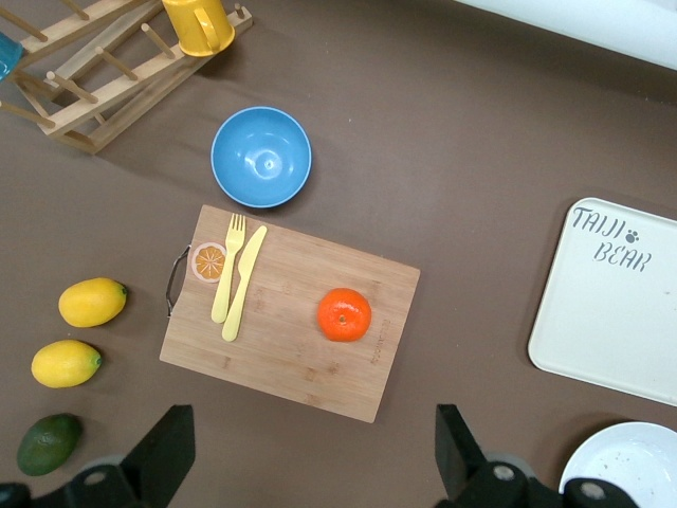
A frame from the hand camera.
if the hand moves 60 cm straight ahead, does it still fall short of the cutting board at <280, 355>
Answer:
no
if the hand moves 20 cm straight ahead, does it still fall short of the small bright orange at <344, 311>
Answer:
yes
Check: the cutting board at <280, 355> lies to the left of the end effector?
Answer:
yes
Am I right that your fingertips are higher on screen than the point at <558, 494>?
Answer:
yes
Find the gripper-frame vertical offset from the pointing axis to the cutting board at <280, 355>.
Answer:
down: 11.5 cm
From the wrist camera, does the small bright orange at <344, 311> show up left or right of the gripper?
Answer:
right
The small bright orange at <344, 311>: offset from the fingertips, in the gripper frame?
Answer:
right: 1.3 cm, down: 4.0 cm and forward: 37.1 cm
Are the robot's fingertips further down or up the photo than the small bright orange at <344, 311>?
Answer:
down
